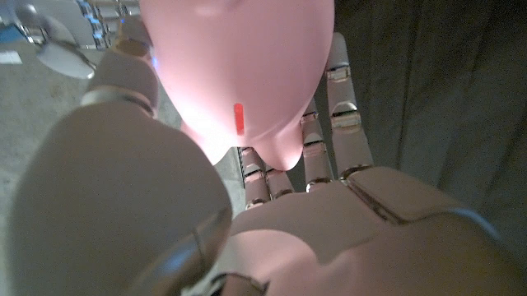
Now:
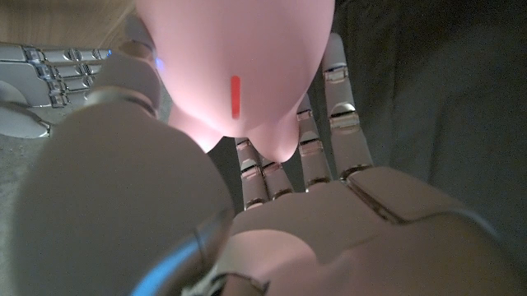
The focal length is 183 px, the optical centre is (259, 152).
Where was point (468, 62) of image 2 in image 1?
out of view
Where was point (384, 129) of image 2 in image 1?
[448, 108]
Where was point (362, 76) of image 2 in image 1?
[434, 42]
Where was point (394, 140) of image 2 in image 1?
[460, 122]
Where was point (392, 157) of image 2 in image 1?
[452, 141]
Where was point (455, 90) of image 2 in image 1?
out of view
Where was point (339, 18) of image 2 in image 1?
out of view
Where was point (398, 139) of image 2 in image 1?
[464, 121]
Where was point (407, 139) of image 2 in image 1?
[477, 122]
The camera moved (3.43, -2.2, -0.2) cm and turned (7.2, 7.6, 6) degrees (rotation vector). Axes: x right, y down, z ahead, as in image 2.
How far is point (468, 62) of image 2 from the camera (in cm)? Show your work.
In image 1: out of view, so can't triangulate
Depth by eye ≈ 36.8 cm
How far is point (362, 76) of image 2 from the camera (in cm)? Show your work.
In image 1: (434, 42)
Lens distortion: small, but non-square pixels can throw off triangulation
Depth by eye ≈ 48.1 cm
